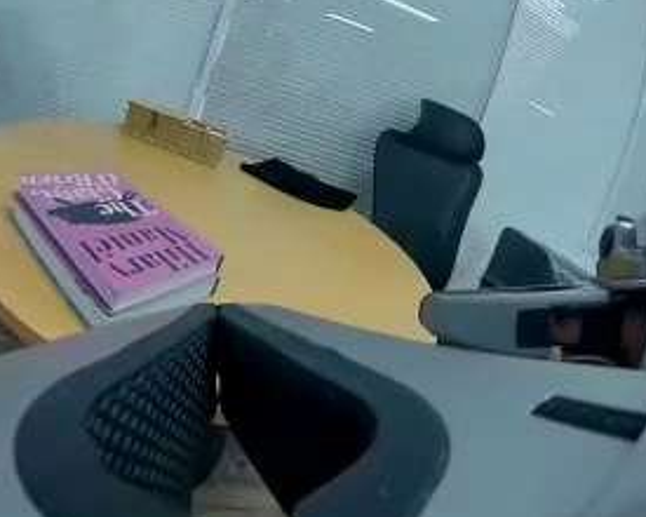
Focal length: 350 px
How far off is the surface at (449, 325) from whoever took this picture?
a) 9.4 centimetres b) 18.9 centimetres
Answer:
b)
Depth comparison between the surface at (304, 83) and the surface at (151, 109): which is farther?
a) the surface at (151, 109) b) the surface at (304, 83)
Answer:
b)
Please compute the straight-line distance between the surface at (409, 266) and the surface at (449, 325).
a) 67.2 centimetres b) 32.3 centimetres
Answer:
a)
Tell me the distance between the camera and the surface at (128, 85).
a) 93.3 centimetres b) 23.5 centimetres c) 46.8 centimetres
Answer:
a)
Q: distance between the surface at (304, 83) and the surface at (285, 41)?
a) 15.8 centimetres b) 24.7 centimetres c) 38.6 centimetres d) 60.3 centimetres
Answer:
a)
